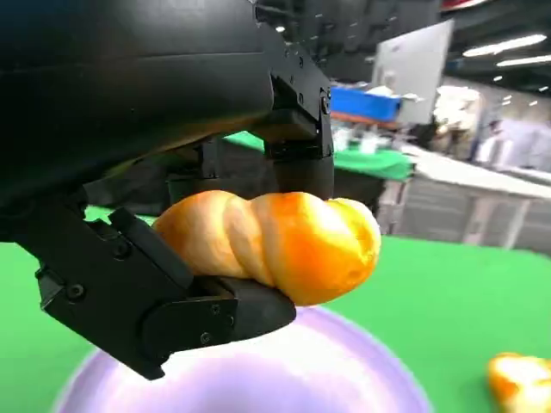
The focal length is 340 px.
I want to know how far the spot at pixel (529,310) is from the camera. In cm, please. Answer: 37.3 cm
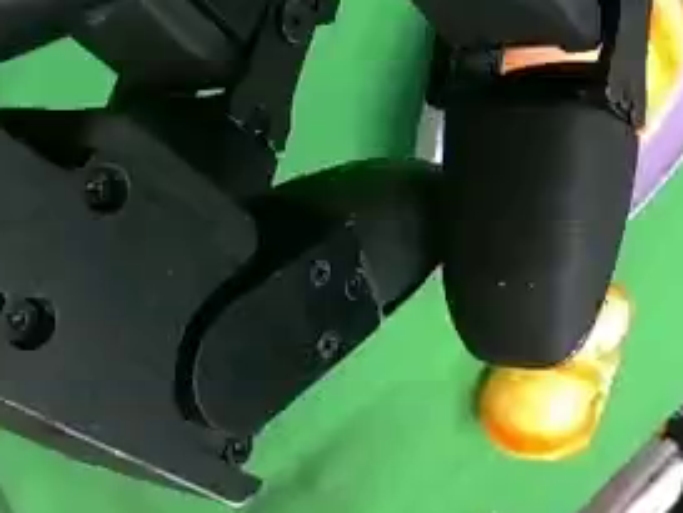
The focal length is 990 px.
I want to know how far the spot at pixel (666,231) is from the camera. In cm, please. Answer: 56.4 cm
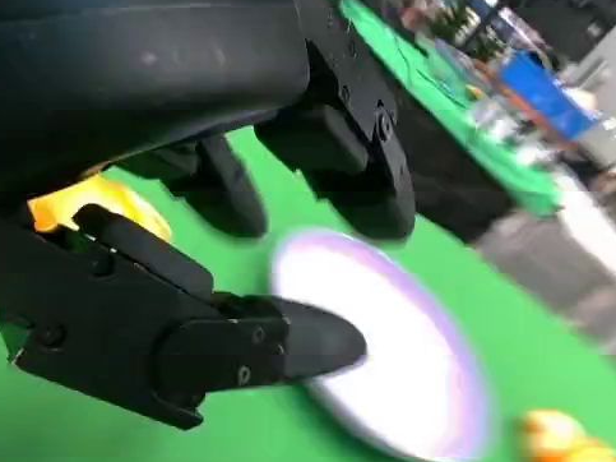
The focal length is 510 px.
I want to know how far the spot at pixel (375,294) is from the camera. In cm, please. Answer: 43.0 cm
